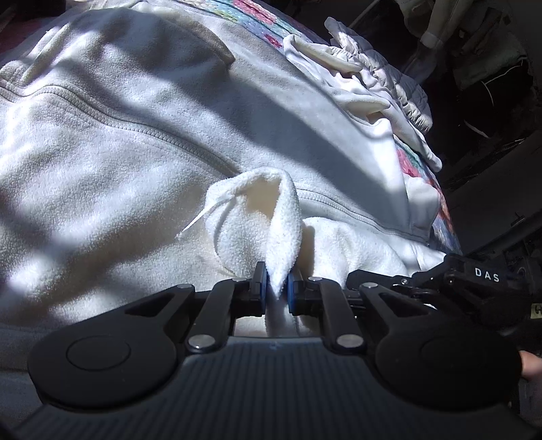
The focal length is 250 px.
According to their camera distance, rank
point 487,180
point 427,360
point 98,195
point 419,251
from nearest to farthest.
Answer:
point 427,360 < point 98,195 < point 419,251 < point 487,180

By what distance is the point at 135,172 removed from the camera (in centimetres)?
14.8

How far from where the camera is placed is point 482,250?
6.974ft

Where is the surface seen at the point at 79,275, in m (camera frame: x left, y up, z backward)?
(0.099, -0.033, -0.097)

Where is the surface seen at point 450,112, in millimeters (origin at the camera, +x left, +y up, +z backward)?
(-1128, 623, -1240)

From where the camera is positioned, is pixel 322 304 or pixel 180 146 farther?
pixel 180 146

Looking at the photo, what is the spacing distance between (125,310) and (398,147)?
2.065 feet

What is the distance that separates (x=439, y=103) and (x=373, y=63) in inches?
35.61

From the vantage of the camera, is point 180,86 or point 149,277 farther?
point 180,86

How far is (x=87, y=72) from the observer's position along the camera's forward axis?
0.144m

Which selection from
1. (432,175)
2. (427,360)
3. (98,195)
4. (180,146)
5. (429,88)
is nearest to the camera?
(427,360)

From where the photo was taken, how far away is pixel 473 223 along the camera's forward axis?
2325 millimetres

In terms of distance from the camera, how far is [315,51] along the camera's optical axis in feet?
1.656

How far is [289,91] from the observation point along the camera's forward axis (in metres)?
0.319

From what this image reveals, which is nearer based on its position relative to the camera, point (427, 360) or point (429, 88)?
point (427, 360)

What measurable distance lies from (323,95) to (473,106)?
4.606 feet

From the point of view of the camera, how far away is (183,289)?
0.293ft

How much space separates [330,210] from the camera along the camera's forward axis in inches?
9.97

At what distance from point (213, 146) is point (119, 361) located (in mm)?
185

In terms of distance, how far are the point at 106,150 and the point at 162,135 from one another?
4.7cm

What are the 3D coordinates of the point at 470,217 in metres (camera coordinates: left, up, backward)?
(-2.397, -0.093, -2.410)

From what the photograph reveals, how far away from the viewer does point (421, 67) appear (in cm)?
110.1

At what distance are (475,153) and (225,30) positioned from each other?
1803 millimetres
